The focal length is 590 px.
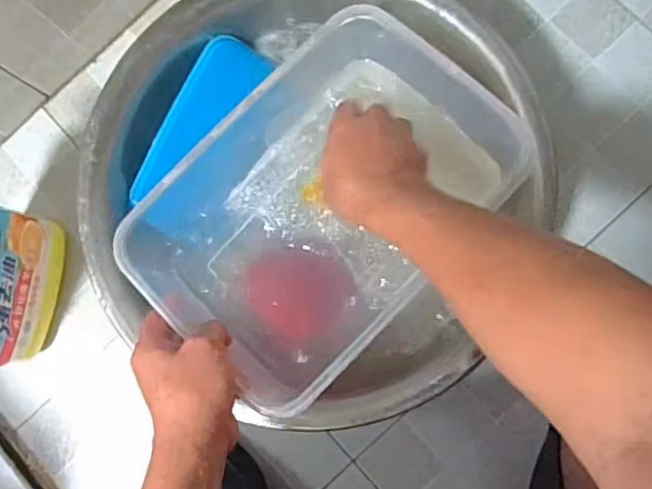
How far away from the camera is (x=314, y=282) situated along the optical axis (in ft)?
1.988

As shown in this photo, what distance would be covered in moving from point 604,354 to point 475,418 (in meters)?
0.430

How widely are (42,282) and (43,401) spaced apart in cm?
15.6

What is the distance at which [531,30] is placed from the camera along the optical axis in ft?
2.321

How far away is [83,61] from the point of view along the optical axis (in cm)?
74.8

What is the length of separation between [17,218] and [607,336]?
58.4 centimetres

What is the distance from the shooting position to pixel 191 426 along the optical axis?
0.393 metres

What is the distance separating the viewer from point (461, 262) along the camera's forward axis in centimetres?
34.8

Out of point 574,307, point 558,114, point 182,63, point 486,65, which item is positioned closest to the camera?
point 574,307

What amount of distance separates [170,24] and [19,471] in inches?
21.72

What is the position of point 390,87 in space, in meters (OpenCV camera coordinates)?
(0.061, -0.149, 0.557)

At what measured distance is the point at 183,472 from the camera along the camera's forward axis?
0.376m

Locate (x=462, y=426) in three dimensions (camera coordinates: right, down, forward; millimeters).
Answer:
(156, 208, 671)

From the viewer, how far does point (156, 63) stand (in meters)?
0.617

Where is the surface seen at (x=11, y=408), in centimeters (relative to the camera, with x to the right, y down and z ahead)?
(-38.7, 20.1, 71.6)

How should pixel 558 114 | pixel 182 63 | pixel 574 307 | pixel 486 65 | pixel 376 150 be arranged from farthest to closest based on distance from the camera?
pixel 558 114
pixel 182 63
pixel 486 65
pixel 376 150
pixel 574 307

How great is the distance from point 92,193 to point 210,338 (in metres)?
0.260

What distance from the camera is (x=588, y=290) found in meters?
0.281

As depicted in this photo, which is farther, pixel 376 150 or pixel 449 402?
pixel 449 402

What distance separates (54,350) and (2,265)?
16.4cm

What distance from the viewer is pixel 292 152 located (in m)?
0.586
